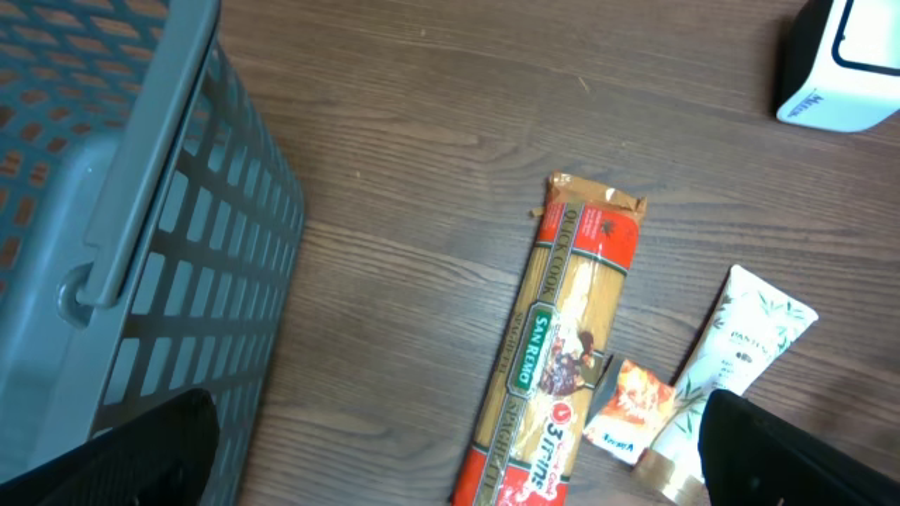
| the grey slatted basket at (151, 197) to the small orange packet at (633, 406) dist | 36 centimeters |
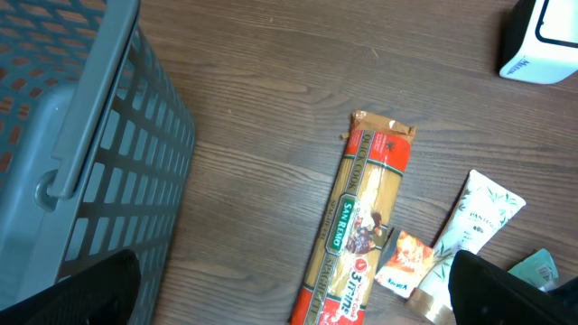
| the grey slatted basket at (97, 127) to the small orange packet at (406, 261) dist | 36 centimeters |
